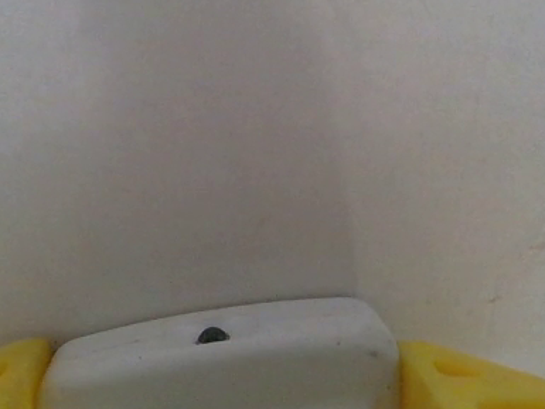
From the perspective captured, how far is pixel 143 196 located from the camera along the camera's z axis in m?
0.083

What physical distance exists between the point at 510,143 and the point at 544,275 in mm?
25

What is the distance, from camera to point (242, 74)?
79 millimetres

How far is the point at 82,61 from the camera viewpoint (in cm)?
7.5

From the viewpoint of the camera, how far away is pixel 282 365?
0.081m

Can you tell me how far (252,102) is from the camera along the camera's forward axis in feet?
0.266

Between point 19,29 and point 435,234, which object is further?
point 435,234

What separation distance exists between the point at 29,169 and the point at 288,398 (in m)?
0.050

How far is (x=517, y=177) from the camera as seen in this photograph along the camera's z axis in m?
0.092

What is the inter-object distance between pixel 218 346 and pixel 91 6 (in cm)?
5.1

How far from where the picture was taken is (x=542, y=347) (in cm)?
10.5

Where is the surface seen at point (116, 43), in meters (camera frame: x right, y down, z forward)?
(-0.022, -0.023, 0.075)

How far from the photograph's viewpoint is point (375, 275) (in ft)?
0.310

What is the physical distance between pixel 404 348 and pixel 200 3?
60 millimetres

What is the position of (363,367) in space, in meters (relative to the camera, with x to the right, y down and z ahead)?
(0.013, 0.023, 0.082)
